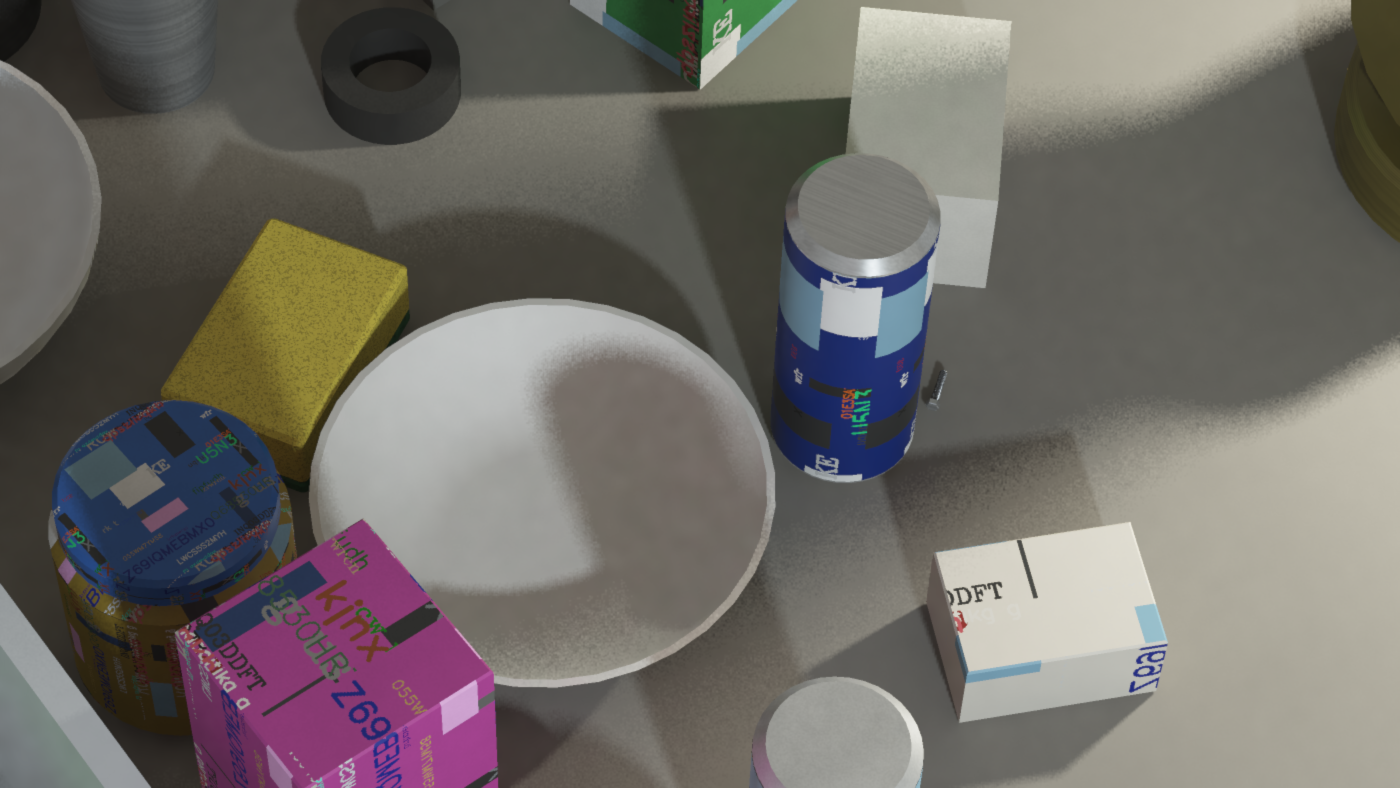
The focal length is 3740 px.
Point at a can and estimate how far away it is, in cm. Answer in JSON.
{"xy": [853, 315], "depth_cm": 127.6}
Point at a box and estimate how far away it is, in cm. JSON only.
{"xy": [1045, 622], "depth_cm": 129.3}
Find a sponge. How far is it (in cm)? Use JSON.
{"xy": [292, 339], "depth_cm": 135.6}
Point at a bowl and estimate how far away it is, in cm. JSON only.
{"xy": [554, 483], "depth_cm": 135.7}
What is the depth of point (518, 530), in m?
1.34
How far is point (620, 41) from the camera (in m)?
1.48
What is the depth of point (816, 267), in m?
1.26
